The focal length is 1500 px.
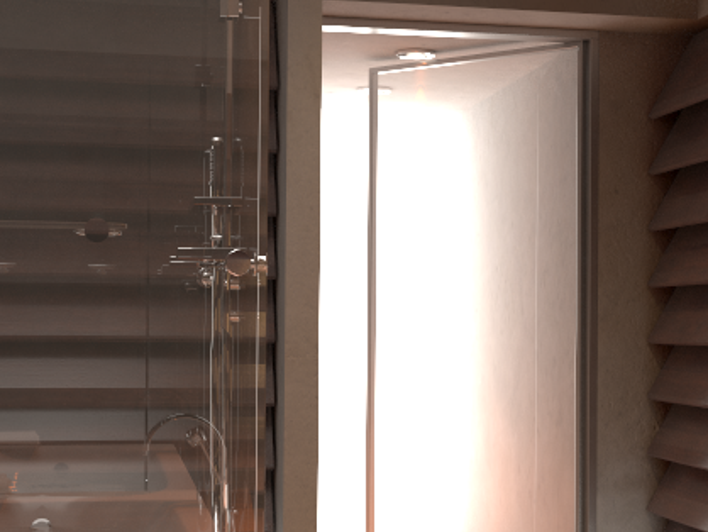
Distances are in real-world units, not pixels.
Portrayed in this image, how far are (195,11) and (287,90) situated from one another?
5.79ft

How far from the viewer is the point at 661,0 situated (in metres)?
4.81

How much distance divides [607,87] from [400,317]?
3.81ft

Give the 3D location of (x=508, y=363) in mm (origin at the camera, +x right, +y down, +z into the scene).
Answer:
(542, 340, 5215)

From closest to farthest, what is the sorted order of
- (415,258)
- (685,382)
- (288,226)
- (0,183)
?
(0,183) < (288,226) < (685,382) < (415,258)

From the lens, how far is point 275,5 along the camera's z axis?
4.71m

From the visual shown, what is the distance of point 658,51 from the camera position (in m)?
5.07

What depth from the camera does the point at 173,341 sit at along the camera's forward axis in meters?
2.57

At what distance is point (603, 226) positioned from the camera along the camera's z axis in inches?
197

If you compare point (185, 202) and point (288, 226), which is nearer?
point (185, 202)

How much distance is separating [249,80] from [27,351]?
592mm

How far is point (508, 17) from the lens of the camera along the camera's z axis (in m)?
4.86

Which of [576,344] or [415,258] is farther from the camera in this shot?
[415,258]

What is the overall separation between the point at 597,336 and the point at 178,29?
273 centimetres

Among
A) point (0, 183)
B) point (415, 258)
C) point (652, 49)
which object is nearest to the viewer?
point (0, 183)

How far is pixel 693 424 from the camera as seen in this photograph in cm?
476

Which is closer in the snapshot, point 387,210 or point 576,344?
point 576,344

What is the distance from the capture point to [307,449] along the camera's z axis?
14.2 ft

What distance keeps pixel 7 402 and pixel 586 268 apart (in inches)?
113

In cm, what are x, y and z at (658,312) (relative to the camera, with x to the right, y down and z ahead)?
(103, 16, 503)

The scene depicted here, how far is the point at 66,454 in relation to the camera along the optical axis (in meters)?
2.53

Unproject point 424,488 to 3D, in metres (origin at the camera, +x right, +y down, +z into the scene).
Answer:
(0.26, 0.81, 5.44)

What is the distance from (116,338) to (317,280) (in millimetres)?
1824
